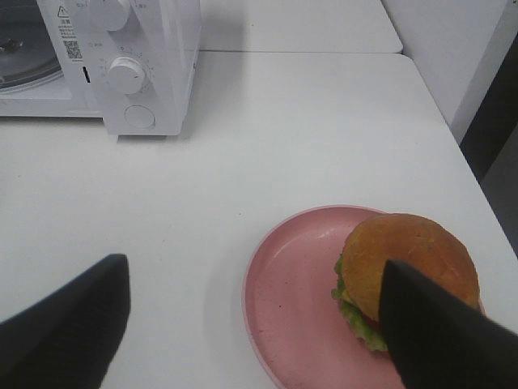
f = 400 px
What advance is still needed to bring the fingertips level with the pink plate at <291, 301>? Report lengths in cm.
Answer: approximately 20.2 centimetres
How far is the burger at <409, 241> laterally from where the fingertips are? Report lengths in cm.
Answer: right by 11.3 centimetres
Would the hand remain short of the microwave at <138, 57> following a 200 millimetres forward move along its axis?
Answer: yes
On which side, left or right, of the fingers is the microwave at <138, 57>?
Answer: left
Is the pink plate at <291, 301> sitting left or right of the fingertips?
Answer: right
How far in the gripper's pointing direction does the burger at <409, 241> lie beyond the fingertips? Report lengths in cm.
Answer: approximately 16.0 centimetres
